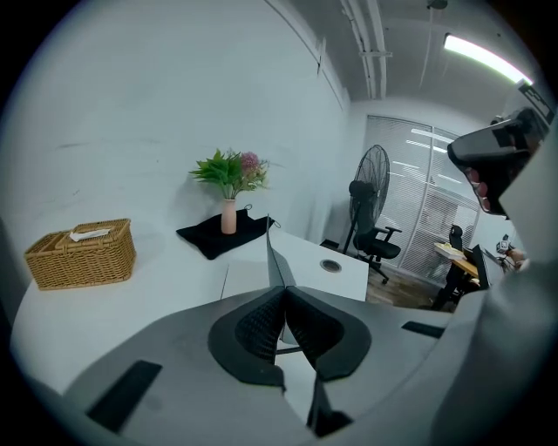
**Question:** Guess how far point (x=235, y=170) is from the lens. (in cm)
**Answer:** 41.1 cm

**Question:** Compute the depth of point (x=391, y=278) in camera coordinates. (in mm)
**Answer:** 1431 mm

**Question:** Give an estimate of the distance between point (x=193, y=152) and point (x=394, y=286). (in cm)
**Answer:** 222.9 cm

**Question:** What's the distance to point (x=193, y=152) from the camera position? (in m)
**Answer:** 0.376 m

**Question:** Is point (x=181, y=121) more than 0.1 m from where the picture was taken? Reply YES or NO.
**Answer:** YES

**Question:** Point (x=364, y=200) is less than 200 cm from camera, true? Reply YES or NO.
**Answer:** YES

